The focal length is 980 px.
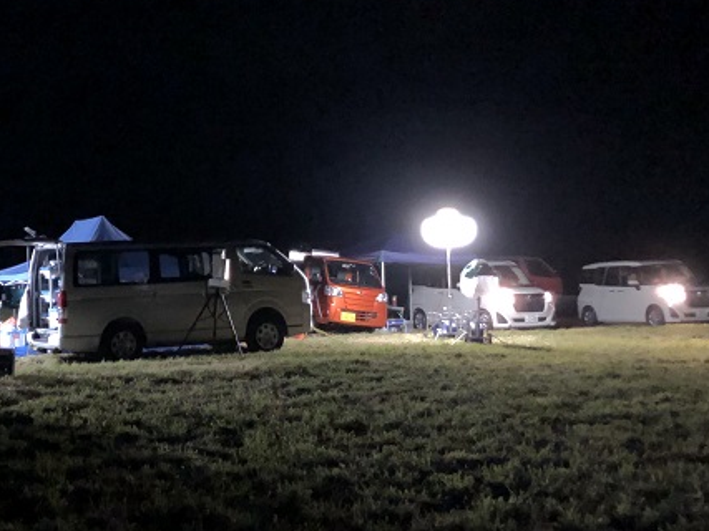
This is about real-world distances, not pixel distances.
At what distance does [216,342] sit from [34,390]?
17.0 feet

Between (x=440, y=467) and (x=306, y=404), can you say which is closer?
(x=440, y=467)

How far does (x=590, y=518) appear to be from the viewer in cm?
584

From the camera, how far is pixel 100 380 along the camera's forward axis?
11496mm

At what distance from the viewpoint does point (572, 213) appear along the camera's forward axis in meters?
64.6

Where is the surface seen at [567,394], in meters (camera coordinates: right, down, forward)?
(2.12, 1.29, 10.62)

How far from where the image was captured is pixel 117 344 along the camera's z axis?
1470 cm

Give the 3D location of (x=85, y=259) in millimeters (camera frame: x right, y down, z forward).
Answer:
(-4041, -66, 14457)

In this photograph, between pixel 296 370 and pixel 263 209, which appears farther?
pixel 263 209

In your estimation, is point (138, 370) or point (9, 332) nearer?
point (138, 370)

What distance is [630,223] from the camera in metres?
62.2

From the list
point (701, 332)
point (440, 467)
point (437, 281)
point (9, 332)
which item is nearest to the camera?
point (440, 467)

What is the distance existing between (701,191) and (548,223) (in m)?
9.74

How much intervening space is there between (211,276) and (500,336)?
6.90 meters

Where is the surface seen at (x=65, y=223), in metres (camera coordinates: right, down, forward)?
(-19.51, -2.77, 64.66)

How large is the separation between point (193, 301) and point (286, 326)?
5.54ft

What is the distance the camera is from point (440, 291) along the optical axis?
2294cm

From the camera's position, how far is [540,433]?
8311 mm

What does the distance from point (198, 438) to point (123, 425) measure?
899 mm

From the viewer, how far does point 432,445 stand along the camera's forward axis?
776 cm

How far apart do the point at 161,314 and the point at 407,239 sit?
15.6 meters

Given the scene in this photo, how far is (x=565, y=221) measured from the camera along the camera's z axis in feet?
208

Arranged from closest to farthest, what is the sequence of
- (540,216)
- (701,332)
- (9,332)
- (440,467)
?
(440,467)
(9,332)
(701,332)
(540,216)
